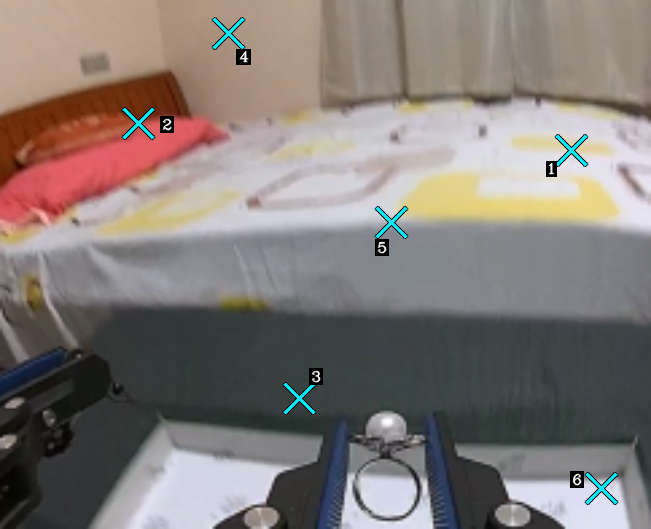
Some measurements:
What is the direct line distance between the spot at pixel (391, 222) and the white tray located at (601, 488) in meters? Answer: 0.345 m.
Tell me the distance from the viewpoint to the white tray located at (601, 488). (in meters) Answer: 0.207 m.
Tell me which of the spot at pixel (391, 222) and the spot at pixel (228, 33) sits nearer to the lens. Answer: The spot at pixel (391, 222).
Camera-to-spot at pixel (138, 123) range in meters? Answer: 1.481 m.
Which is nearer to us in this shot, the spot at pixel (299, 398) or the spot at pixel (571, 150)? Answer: The spot at pixel (299, 398).
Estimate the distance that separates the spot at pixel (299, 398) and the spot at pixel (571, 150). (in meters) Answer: 0.678 m.
